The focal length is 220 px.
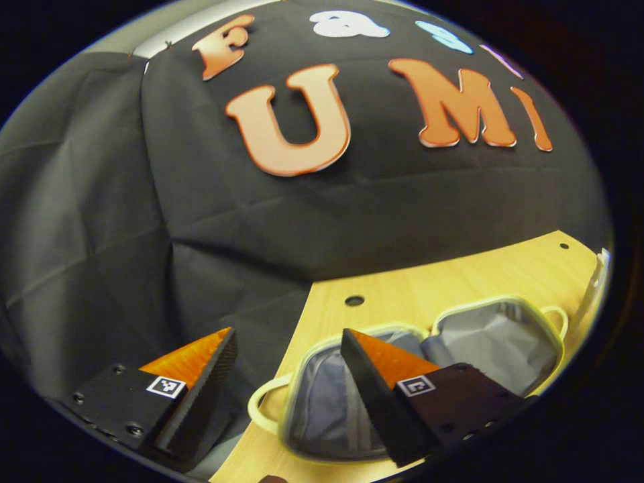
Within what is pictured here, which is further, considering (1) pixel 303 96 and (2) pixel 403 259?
(2) pixel 403 259

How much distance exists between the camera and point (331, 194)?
553 mm

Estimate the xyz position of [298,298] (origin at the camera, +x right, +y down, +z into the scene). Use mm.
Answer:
(-73, 214, 686)

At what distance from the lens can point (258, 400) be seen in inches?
9.69

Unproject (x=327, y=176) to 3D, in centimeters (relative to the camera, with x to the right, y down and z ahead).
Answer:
(1.7, -18.9, 53.2)

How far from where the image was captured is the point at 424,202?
54.3 cm

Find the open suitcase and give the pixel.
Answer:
(489, 342)

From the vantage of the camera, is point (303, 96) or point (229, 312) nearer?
point (303, 96)

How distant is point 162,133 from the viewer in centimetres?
47.0

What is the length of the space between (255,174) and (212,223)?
0.223 meters

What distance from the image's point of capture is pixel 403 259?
63.4 cm

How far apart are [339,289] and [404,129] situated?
1.804 ft

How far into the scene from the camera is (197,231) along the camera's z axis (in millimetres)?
613

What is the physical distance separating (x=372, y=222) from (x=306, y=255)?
0.729 ft

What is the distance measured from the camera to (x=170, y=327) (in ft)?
1.539

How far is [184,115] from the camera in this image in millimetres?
449

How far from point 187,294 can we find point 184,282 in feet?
0.142
